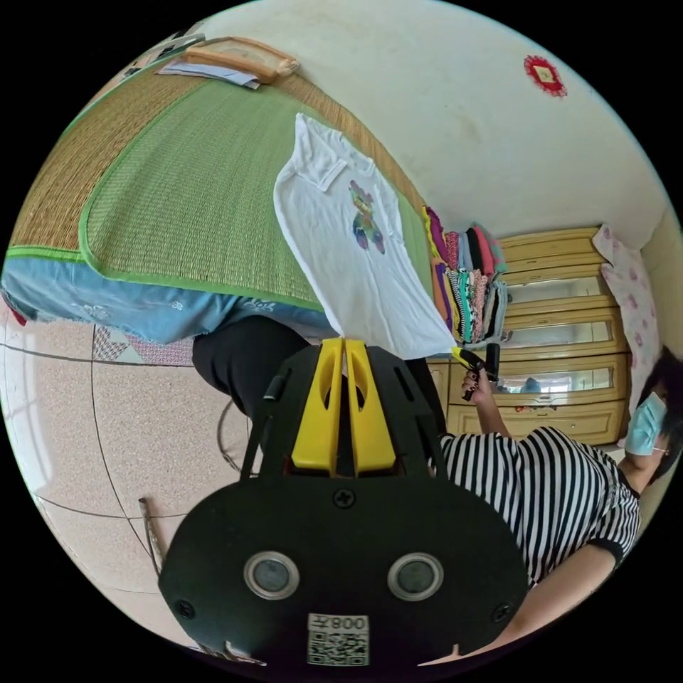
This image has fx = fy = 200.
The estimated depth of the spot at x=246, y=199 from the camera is 35 cm.
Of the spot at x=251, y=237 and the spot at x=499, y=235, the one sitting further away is the spot at x=499, y=235.
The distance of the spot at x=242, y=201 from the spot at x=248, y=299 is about 24 cm.
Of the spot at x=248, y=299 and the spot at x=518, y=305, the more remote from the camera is the spot at x=518, y=305.
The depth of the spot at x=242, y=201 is 34 cm.
